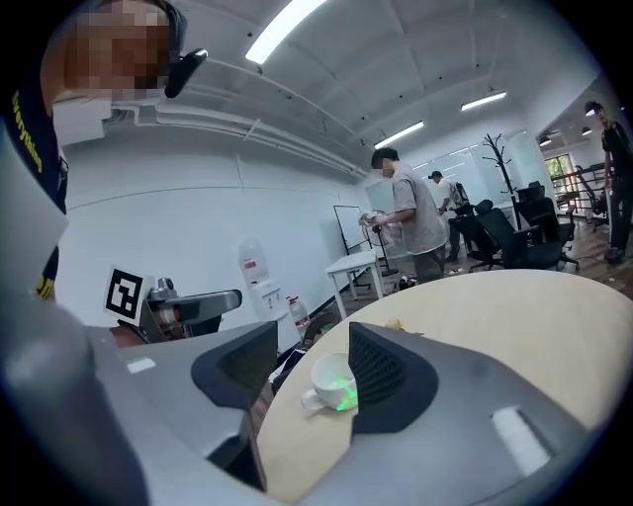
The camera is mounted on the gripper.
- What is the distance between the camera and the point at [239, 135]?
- 1.54 metres.
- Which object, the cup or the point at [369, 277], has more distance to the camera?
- The point at [369, 277].
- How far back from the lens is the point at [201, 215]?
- 1.44 metres.
